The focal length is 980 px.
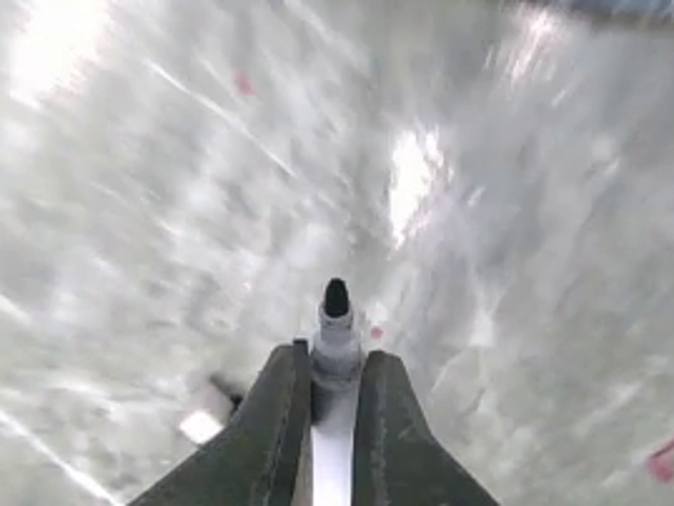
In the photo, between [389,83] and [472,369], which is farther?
[472,369]

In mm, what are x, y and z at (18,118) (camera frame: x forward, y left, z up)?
(212, 67, 28)

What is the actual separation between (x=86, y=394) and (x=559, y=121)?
0.444 feet

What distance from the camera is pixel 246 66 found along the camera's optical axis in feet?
0.659

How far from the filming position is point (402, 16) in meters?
0.193

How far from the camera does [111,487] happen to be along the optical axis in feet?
0.877

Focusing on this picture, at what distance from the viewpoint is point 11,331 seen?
0.242 m

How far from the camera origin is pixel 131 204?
22.0cm

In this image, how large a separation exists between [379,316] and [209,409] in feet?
0.158

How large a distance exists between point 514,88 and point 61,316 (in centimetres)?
12.0

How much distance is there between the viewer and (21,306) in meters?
0.238

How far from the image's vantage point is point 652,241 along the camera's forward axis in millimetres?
214

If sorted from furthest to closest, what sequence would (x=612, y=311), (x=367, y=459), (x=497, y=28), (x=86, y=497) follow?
(x=86, y=497) > (x=612, y=311) > (x=497, y=28) > (x=367, y=459)

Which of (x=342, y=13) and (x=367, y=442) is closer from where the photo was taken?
(x=367, y=442)

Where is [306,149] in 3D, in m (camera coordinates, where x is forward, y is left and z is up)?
(0.209, 0.006, 0.022)

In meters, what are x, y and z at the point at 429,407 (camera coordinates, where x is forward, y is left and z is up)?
(0.244, -0.023, -0.038)

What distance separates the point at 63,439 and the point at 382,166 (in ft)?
0.381

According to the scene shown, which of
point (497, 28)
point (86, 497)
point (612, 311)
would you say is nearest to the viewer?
point (497, 28)

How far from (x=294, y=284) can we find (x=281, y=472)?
5.24 inches

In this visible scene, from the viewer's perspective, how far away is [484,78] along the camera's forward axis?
0.648 ft

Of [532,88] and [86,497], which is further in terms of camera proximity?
[86,497]

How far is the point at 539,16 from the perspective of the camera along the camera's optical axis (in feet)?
0.624

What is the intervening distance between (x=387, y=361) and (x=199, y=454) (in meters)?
0.041
